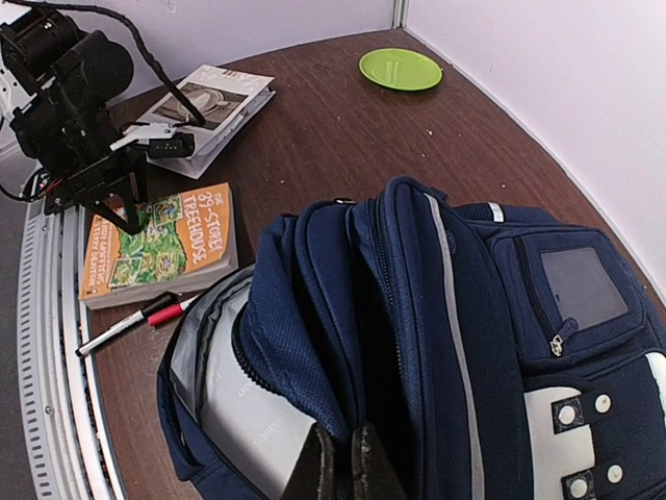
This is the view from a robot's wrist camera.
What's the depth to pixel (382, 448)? Approx. 3.0 inches
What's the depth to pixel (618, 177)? Approx. 15.9 inches
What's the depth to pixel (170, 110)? Approx. 19.0 inches
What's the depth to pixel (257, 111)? Approx. 20.9 inches
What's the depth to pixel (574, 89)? Approx. 16.5 inches
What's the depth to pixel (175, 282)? Approx. 13.9 inches
